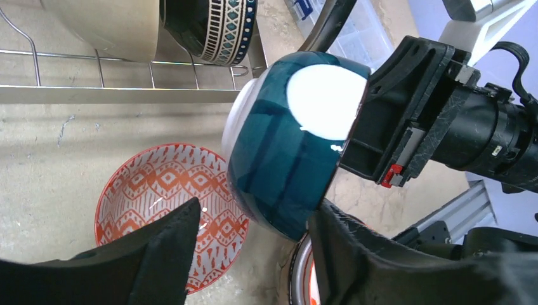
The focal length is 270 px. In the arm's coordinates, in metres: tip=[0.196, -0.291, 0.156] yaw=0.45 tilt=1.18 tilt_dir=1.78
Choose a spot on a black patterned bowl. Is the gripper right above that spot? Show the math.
Black patterned bowl: at (210, 25)
Spot straight below the gripper: (258, 201)
Offset right in the image ≈ -0.027 m
Offset up in the image ≈ 0.128 m
Image right, in the arm's axes = (cos(yaw), sin(yaw)) = (cos(0.45), sin(0.45)) = (0.900, 0.435)
Image up, in the arm's axes = (-sin(yaw), cos(yaw)) = (-0.435, 0.900)
Move = offset right × image right + offset up × image up = -0.027 × (0.900, 0.435) + 0.128 × (-0.435, 0.900) = (-0.080, 0.103) m
Target = tip + move = (0.196, -0.291) + (-0.080, 0.103) = (0.116, -0.188) m
Distance to move = √((-0.080)² + 0.103²) = 0.130 m
Lined up (within 0.02 m)? 0.130 ≥ 0.02, so no
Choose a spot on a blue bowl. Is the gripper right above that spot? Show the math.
Blue bowl: at (295, 107)
Spot straight below the gripper: (258, 201)
Offset right in the image ≈ -0.002 m
Offset up in the image ≈ 0.039 m
Image right, in the arm's axes = (cos(yaw), sin(yaw)) = (cos(0.45), sin(0.45)) = (0.900, 0.435)
Image up, in the arm's axes = (-sin(yaw), cos(yaw)) = (-0.435, 0.900)
Move = offset right × image right + offset up × image up = -0.002 × (0.900, 0.435) + 0.039 × (-0.435, 0.900) = (-0.019, 0.034) m
Target = tip + move = (0.196, -0.291) + (-0.019, 0.034) = (0.177, -0.257) m
Distance to move = √((-0.019)² + 0.034²) = 0.039 m
Lined up (within 0.02 m)? 0.039 ≥ 0.02, so no
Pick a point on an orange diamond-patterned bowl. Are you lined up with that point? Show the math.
Orange diamond-patterned bowl: at (174, 173)
Spot straight below the gripper: (258, 201)
Offset right in the image ≈ -0.023 m
Offset up in the image ≈ 0.037 m
Image right, in the arm's axes = (cos(yaw), sin(yaw)) = (cos(0.45), sin(0.45)) = (0.900, 0.435)
Image up, in the arm's axes = (-sin(yaw), cos(yaw)) = (-0.435, 0.900)
Move = offset right × image right + offset up × image up = -0.023 × (0.900, 0.435) + 0.037 × (-0.435, 0.900) = (-0.037, 0.023) m
Target = tip + move = (0.196, -0.291) + (-0.037, 0.023) = (0.159, -0.268) m
Distance to move = √((-0.037)² + 0.023²) = 0.044 m
Lined up (within 0.02 m)? 0.044 ≥ 0.02, so no
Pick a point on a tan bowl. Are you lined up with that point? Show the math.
Tan bowl: at (117, 25)
Spot straight below the gripper: (258, 201)
Offset right in the image ≈ -0.084 m
Offset up in the image ≈ 0.107 m
Image right, in the arm's axes = (cos(yaw), sin(yaw)) = (cos(0.45), sin(0.45)) = (0.900, 0.435)
Image up, in the arm's axes = (-sin(yaw), cos(yaw)) = (-0.435, 0.900)
Move = offset right × image right + offset up × image up = -0.084 × (0.900, 0.435) + 0.107 × (-0.435, 0.900) = (-0.122, 0.060) m
Target = tip + move = (0.196, -0.291) + (-0.122, 0.060) = (0.074, -0.231) m
Distance to move = √((-0.122)² + 0.060²) = 0.136 m
Lined up (within 0.02 m)? 0.136 ≥ 0.02, so no
